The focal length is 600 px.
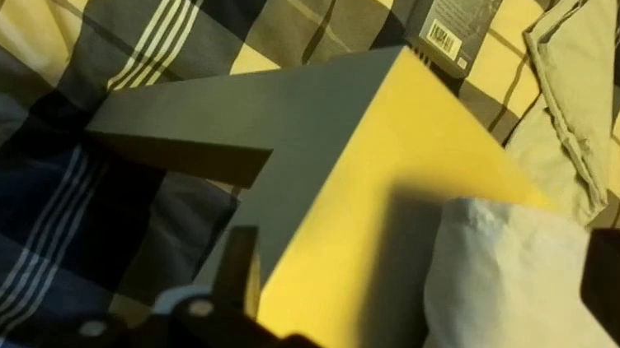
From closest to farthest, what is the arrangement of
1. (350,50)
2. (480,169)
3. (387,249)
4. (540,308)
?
(540,308), (387,249), (480,169), (350,50)

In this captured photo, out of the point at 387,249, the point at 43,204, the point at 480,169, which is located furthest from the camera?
the point at 43,204

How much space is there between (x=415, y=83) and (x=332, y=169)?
0.161 feet

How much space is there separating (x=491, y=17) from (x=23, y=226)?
2.097 ft

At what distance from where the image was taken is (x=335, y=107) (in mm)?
240

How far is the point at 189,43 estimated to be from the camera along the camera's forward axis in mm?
609

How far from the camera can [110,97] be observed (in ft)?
1.875

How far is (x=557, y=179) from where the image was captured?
933 mm

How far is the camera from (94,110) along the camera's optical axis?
0.575 m

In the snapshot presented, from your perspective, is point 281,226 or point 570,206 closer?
point 281,226

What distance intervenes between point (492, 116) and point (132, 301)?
1.802ft

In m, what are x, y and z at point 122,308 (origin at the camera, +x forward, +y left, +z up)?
(0.575, 0.180, -0.129)

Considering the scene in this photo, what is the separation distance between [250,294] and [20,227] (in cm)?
44.3

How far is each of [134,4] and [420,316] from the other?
1.472 feet

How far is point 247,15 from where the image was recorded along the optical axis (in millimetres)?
641

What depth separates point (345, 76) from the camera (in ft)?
0.812

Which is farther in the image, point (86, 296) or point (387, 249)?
point (86, 296)

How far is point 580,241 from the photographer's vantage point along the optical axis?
219 millimetres

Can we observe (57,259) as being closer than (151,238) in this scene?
Yes

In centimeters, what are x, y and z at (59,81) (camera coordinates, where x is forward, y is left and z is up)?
(54.7, 22.7, 8.4)

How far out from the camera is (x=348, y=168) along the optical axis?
217mm

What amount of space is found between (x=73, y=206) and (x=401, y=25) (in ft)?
1.466

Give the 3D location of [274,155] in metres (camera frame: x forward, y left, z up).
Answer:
(0.253, 0.015, 0.008)
